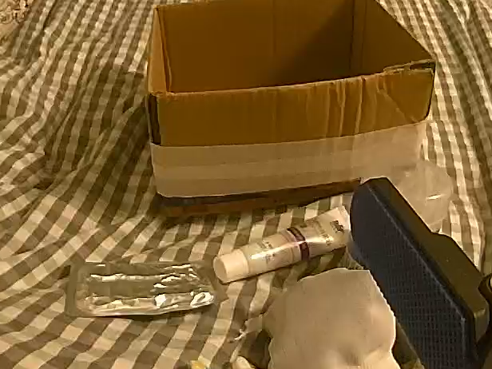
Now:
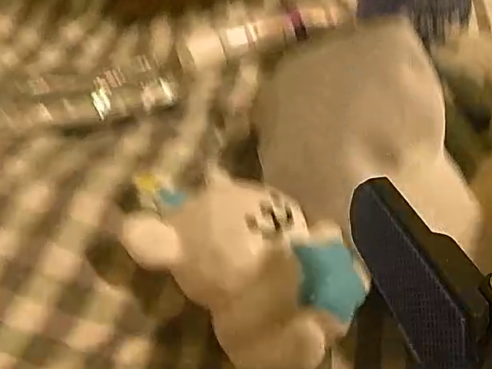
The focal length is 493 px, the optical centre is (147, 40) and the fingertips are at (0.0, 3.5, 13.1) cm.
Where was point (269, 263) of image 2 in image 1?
out of view
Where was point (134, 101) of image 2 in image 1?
[183, 300]
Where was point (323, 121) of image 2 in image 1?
[313, 333]
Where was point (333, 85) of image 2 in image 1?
[323, 310]
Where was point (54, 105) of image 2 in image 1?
[124, 297]
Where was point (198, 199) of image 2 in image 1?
out of view
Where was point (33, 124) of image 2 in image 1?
[109, 310]
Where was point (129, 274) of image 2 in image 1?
out of view
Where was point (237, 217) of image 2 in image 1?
out of view
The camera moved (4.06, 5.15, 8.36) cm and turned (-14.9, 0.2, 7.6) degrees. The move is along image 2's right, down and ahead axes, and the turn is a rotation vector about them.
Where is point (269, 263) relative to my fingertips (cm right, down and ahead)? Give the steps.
In image 1: out of view, so can't triangulate
Estimated depth ≈ 11.5 cm
Right of the camera ≈ 3.2 cm
Down from the camera ≈ 5.8 cm
From the fingertips = (right, down, depth) - fingertips = (3.2, 5.8, 11.5) - (0.0, 3.5, 13.1) = (3.2, 2.3, -1.6) cm
If I closed now, would that point be between the fingertips? maybe
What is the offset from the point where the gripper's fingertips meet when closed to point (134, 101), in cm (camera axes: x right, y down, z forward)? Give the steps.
In image 1: (183, 300)
Lens distortion: too large to triangulate
Estimated depth ≈ 20.3 cm
Right of the camera = (x - centre x) · depth / focal length = (134 - 147) · 20.3 / 493 = -0.5 cm
Down from the camera = (y - centre y) · depth / focal length = (101 - 40) · 20.3 / 493 = 2.5 cm
From the fingertips = (right, down, depth) - fingertips = (-0.5, 2.5, 20.3) - (0.0, 3.5, 13.1) = (-0.5, -1.0, 7.2) cm
If I closed now, would that point be between the fingertips? no
